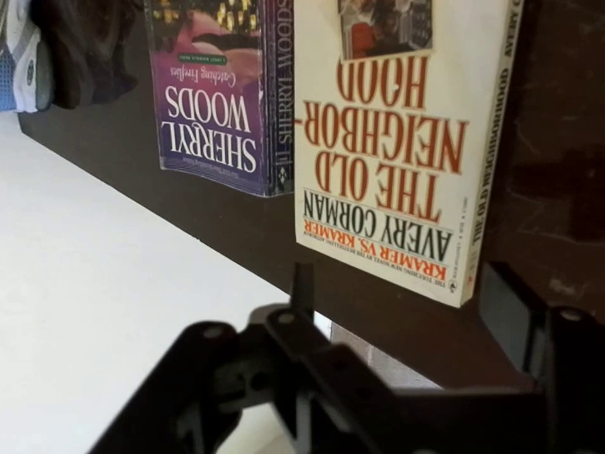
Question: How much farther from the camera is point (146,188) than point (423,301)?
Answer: Looks like 20.0 cm.

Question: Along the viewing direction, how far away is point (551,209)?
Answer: Around 19.2 cm.

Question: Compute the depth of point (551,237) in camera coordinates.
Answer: Estimated at 19.6 cm.

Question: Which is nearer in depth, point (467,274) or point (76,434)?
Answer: Point (467,274) is closest.

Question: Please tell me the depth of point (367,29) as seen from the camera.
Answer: The camera is 21.0 cm from point (367,29).

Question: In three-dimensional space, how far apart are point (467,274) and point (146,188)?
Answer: Roughly 33.8 cm.

